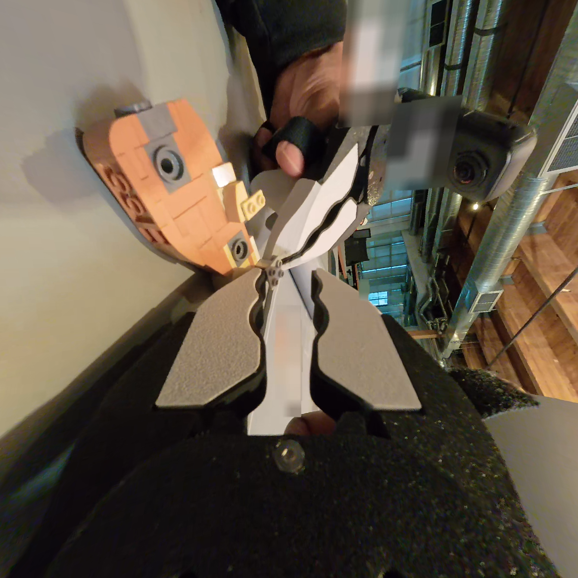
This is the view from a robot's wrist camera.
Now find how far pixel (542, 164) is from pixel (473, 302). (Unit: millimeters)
~2389 mm.
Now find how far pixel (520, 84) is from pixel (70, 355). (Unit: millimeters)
~5141 mm.
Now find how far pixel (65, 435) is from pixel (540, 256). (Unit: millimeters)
~4756 mm.
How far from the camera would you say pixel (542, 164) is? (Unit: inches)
~86.8 in.
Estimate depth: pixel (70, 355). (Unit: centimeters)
~7.0 cm.
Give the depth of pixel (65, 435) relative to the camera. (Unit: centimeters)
~6.7 cm.
